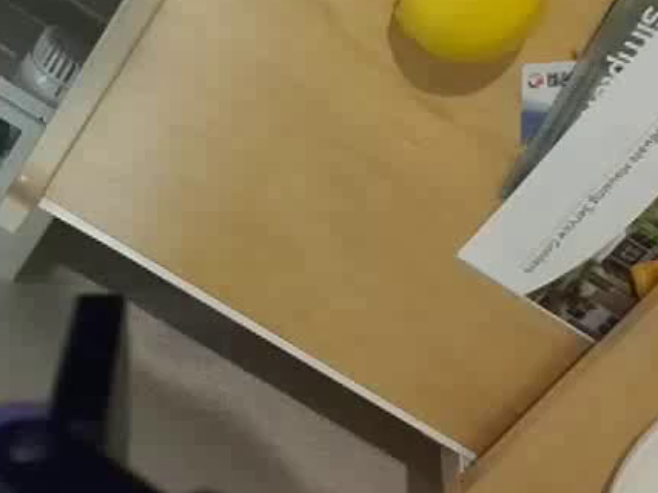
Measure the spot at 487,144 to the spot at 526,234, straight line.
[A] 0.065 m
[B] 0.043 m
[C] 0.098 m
[A]
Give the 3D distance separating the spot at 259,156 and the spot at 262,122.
0.022 m.
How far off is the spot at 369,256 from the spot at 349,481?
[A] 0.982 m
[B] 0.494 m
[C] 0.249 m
[C]
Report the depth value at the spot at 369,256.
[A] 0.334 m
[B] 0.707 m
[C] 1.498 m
[B]
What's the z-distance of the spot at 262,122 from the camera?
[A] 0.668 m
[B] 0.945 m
[A]
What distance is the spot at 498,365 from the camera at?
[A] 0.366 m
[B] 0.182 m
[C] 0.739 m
[C]
